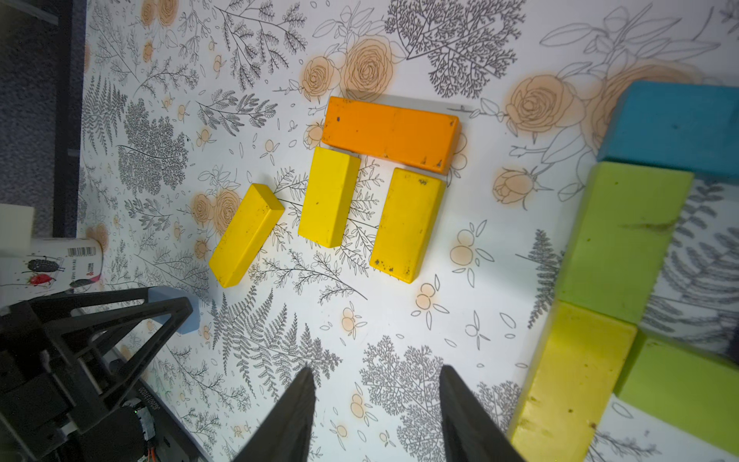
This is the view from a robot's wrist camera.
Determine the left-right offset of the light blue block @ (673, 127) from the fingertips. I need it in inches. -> 4.6 to the right
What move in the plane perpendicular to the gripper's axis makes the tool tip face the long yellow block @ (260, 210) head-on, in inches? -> 3.5 to the left / 0.5 up
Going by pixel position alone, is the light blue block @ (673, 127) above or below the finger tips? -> above
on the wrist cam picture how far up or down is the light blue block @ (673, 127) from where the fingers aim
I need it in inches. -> 3.0 up
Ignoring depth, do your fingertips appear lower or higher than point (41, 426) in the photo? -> higher
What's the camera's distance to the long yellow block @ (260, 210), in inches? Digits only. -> 8.0
